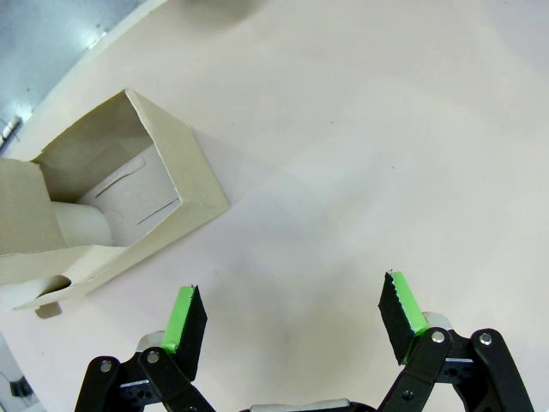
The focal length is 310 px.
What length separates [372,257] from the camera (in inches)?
9.05

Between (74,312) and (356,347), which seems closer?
(356,347)

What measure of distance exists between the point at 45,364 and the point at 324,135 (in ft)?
1.309

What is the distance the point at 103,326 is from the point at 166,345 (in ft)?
0.713

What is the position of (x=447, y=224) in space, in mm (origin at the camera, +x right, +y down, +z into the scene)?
(139, 11, 223)

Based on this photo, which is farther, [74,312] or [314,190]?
[74,312]

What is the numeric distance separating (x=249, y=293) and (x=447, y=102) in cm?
23.1

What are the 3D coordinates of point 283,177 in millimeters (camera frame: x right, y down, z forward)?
(7, -26, 242)

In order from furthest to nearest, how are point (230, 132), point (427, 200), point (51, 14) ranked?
point (51, 14) > point (230, 132) > point (427, 200)

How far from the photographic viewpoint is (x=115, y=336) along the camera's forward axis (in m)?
0.255

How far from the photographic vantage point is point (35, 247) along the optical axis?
12.5 centimetres

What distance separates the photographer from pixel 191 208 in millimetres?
179

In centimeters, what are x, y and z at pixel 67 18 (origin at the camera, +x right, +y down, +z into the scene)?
(-132.2, -122.6, 138.9)

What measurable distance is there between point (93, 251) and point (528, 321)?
13.97 inches

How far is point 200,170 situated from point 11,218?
132mm

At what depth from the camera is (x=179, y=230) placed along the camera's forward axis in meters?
0.217

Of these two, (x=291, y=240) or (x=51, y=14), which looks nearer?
(x=291, y=240)

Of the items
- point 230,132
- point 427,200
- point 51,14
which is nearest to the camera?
point 427,200

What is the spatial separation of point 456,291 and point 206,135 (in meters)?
0.246

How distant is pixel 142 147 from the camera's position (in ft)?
0.827

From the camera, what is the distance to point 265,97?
0.813 ft

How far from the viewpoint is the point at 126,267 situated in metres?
0.235

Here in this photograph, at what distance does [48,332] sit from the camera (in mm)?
268
